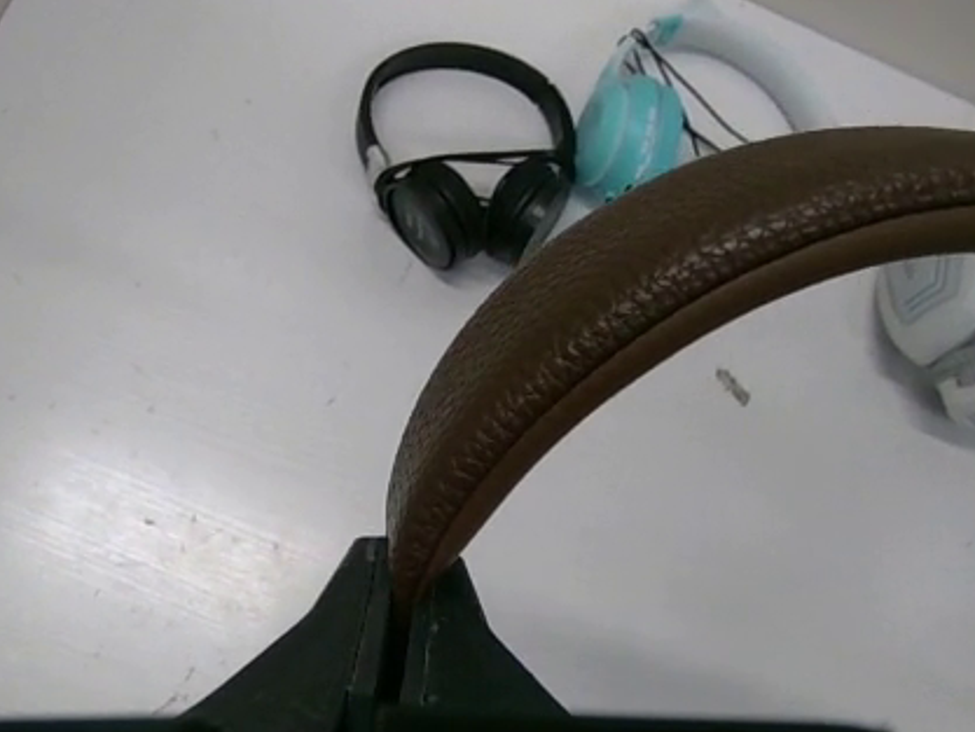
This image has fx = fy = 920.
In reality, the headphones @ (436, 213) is one hundred thirty-nine millimetres wide.
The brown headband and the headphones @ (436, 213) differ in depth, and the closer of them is the brown headband.
